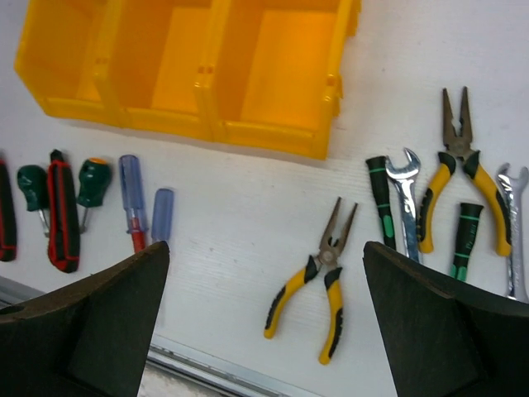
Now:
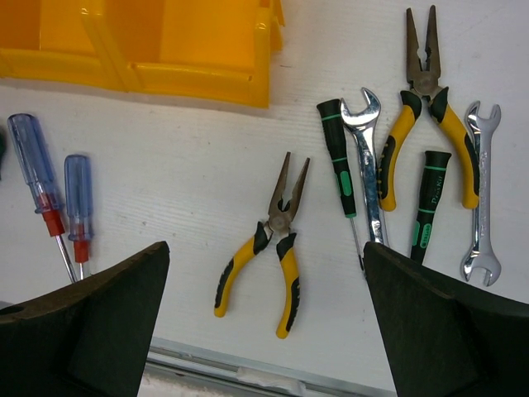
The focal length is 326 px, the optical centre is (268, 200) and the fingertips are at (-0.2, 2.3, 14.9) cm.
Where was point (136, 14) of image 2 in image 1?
[230, 86]
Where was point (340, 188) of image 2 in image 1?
[383, 230]
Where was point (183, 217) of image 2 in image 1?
[245, 246]
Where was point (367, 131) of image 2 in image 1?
[408, 184]
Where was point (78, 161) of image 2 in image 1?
[166, 194]
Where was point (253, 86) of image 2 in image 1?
[315, 142]
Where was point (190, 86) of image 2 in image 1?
[265, 140]
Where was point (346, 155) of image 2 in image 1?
[389, 202]
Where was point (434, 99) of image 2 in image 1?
[467, 160]
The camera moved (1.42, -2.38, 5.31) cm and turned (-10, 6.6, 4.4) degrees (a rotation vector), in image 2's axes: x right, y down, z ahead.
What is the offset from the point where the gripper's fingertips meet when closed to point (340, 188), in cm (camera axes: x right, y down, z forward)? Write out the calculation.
In image 1: (383, 230)
Lens distortion: small
Corrected for the turn = (383, 230) rotated by (10, -6.6, -4.4) degrees = (342, 166)
Disparity in y = 166 - 188 = -22 px
Pixels from centre = 166 - 200 = -34 px
Depth = (focal length * move down - pixels from centre * move ahead) / disparity = (326 * (-2.38) - (-34) * 5.31) / (-22) = (-775.88 - (-180.54)) / (-22) = -595.34 / (-22) = 27.1 cm
Right of the camera = (x - centre x) * depth / focal length = (340 - 268) * 27.1 / 326 = 6.0 cm
Down from the camera = (y - centre y) * depth / focal length = (188 - 200) * 27.1 / 326 = -1.0 cm
Offset = (right, down, depth) - fingertips = (6.0, -1.0, 27.1) - (-0.2, 2.3, 14.9) = (6.2, -3.3, 12.2) cm
Between the fingers? no
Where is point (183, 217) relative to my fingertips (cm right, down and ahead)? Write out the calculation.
In image 1: (245, 246)
Lens distortion: small
Corrected for the turn = (245, 246) rotated by (10, -6.6, -4.4) degrees = (209, 192)
Disparity in x = 209 - 183 = 26 px
Pixels from centre = 209 - 268 = -59 px
Depth = (focal length * move right - pixels from centre * move ahead) / disparity = (326 * 1.42 - (-59) * 5.31) / 26 = (462.92 - (-313.29)) / 26 = 776.21 / 26 = 29.9 cm
Right of the camera = (x - centre x) * depth / focal length = (183 - 268) * 29.9 / 326 = -7.8 cm
Down from the camera = (y - centre y) * depth / focal length = (217 - 200) * 29.9 / 326 = 1.6 cm
Offset = (right, down, depth) - fingertips = (-7.8, 1.6, 29.9) - (-0.2, 2.3, 14.9) = (-7.6, -0.7, 15.0) cm
Between the fingers? no
